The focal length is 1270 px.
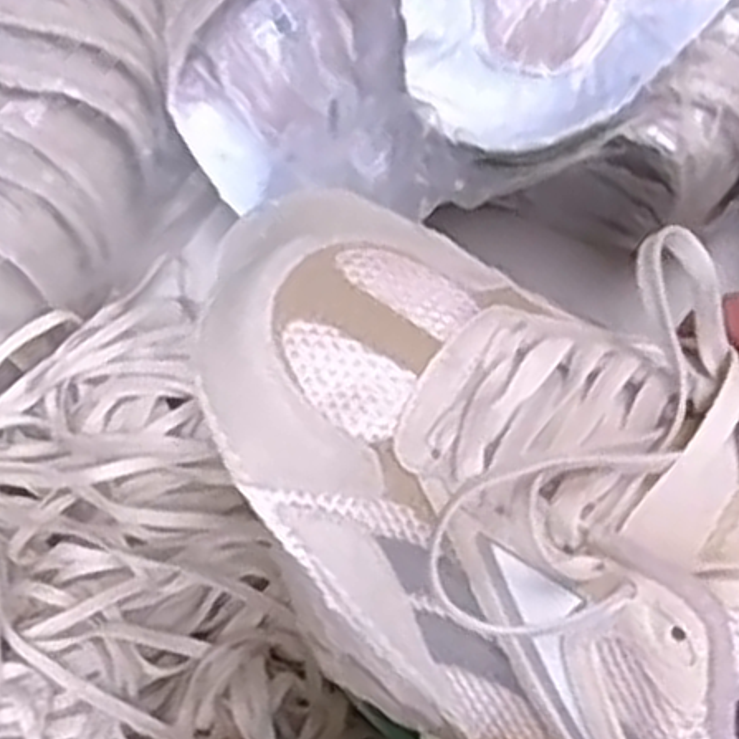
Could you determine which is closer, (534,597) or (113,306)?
(534,597)

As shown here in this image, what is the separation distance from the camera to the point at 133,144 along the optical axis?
783 millimetres

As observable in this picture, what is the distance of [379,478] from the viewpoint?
13.84 inches

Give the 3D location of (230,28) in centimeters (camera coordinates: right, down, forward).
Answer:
(-8.3, -20.5, 77.8)

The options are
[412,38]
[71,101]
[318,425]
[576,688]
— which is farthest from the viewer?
[71,101]

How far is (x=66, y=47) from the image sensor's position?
74.8cm

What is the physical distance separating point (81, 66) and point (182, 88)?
0.063 metres

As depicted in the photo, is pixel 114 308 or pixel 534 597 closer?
pixel 534 597

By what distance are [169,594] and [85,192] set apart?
0.816 feet

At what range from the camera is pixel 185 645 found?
0.637m

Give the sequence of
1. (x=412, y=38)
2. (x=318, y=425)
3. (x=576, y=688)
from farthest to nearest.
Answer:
(x=412, y=38) > (x=318, y=425) > (x=576, y=688)

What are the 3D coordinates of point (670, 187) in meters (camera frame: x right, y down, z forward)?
(0.163, -0.098, 0.677)

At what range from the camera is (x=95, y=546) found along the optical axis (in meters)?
0.660

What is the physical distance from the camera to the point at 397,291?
0.364 m

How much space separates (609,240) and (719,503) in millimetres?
486

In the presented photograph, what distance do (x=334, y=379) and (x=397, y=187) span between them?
0.333 meters

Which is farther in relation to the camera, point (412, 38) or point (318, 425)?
point (412, 38)

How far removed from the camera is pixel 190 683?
640 millimetres

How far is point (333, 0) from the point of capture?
2.497 feet

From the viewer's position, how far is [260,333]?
35.9 centimetres

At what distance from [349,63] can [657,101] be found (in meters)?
0.203

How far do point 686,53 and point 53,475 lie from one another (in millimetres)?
409

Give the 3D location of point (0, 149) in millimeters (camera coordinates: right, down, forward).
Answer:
(-202, -121, 722)
